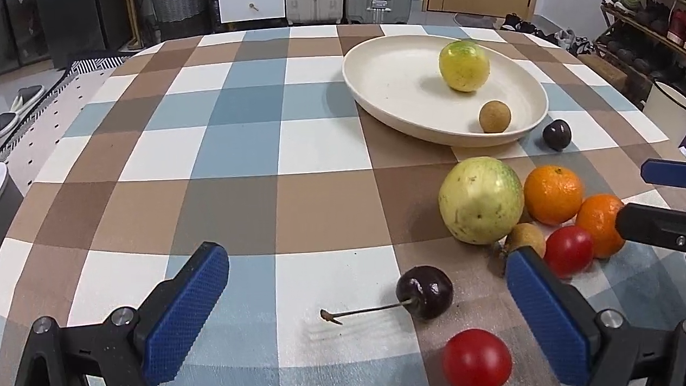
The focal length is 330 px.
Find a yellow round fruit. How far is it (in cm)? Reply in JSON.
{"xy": [464, 64], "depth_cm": 29.3}
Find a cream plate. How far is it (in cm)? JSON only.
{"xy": [392, 76], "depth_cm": 33.6}
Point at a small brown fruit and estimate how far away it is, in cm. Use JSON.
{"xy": [494, 118], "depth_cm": 25.4}
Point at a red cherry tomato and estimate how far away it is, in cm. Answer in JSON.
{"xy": [476, 360], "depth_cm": 11.0}
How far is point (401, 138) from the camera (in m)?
0.266
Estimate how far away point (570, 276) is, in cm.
15.4
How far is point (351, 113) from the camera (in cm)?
29.0
